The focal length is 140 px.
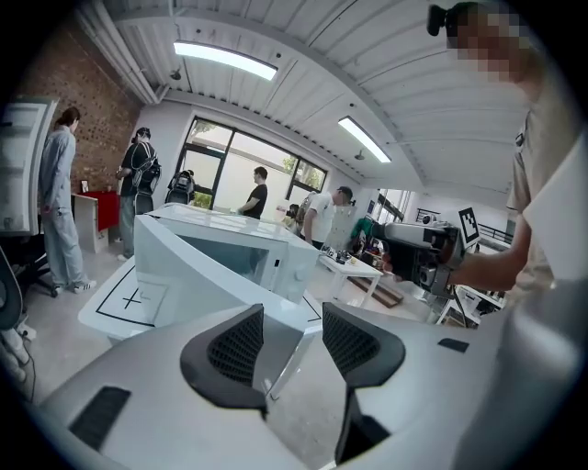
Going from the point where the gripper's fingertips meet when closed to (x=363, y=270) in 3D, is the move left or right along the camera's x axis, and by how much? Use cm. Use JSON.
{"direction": "right", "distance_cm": 80.7}

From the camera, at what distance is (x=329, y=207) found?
63.80 inches

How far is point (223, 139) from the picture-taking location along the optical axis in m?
2.430

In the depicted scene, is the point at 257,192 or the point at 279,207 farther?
the point at 279,207

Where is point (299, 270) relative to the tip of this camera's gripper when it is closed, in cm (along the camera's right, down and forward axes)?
(0.9, 4.7, 28.6)

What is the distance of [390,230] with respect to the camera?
17.8 cm

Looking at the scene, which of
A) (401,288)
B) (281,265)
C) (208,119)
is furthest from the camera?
(401,288)

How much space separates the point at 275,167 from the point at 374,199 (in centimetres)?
357.8

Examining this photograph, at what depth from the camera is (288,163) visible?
3.213 metres

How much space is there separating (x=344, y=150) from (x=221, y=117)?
8.990ft

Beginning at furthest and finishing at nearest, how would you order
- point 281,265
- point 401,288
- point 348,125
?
point 401,288, point 348,125, point 281,265

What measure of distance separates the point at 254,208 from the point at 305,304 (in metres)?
1.694

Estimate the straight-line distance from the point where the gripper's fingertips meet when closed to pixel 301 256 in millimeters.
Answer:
275

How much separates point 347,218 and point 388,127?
8.464 ft

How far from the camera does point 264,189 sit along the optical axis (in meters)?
1.947

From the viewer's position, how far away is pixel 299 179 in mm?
3445

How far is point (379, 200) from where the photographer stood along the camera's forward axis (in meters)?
4.652

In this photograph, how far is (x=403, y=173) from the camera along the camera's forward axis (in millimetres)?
2509

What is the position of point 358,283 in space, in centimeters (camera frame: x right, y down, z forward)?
(145.0, 106.2, 285.6)

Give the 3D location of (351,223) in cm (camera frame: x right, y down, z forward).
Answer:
(168.6, -37.0, 389.2)

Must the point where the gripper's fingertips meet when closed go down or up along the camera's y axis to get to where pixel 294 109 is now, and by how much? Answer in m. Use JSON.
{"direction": "up", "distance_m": 2.277}

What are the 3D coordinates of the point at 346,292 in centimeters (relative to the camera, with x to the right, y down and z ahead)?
(101.9, 109.4, 247.6)

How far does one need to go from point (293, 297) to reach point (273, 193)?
3.173 m

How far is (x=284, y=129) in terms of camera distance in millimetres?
2562

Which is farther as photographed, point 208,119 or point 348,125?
point 208,119

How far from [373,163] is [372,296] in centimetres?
304.5
